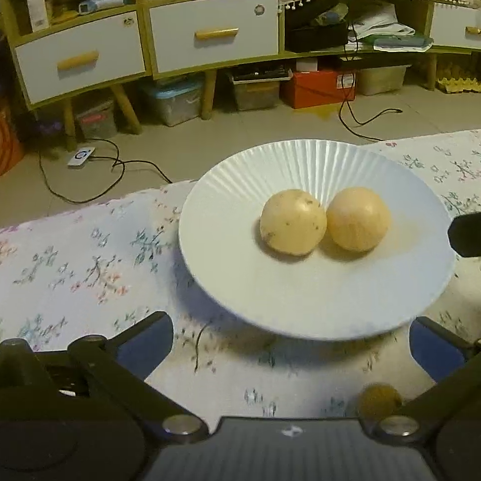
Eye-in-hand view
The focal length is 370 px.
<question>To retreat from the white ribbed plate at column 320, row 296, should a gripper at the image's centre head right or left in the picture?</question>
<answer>left</answer>
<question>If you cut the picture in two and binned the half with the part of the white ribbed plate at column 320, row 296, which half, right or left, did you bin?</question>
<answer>right</answer>
